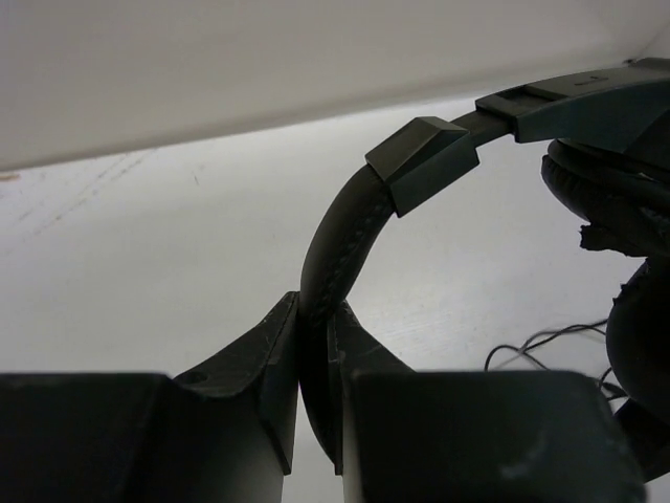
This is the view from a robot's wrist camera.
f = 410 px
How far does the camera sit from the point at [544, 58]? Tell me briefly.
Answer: About 683 millimeters.
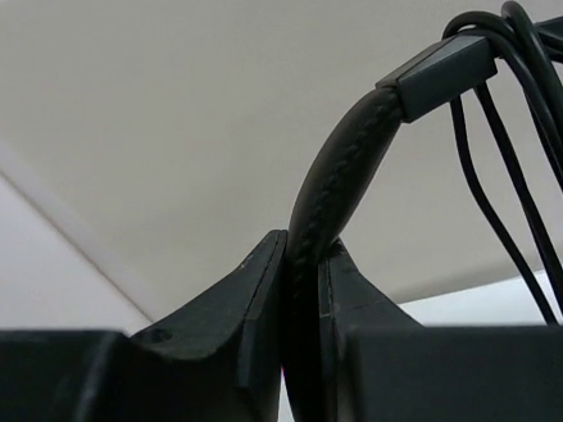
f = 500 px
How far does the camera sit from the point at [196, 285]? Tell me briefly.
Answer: About 703 millimeters.
